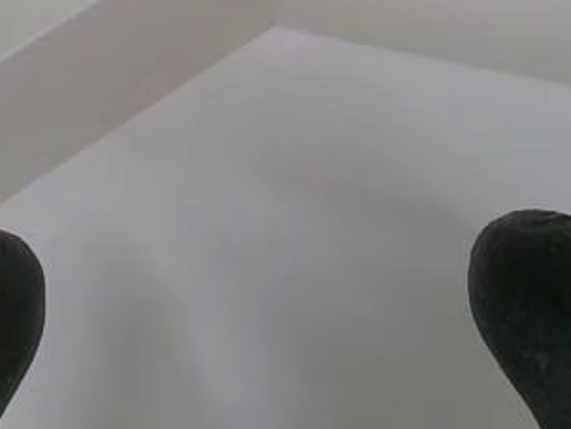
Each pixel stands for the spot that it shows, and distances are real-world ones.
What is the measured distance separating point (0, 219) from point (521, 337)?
0.14m

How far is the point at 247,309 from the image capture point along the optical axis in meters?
0.17

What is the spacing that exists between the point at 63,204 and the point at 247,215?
0.05 metres

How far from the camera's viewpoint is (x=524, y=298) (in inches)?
3.68

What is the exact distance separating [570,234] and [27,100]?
0.13m

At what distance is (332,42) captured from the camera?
0.21 metres

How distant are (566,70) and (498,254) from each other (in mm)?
108

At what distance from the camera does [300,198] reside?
0.607 ft

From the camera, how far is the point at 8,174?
7.27 inches

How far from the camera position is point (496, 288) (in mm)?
100

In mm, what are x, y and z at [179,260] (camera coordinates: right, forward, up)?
(-25, 179, -11)

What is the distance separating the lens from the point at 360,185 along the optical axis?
0.606ft

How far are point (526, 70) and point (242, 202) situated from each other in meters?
0.08

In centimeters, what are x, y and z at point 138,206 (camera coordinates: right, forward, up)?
(-3.6, 18.8, 0.2)

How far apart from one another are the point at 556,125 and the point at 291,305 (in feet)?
0.25

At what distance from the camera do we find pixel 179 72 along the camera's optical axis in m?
0.20

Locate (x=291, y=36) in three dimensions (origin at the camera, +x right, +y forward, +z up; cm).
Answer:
(0.1, 20.9, 4.8)

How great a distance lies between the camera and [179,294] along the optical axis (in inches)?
6.86
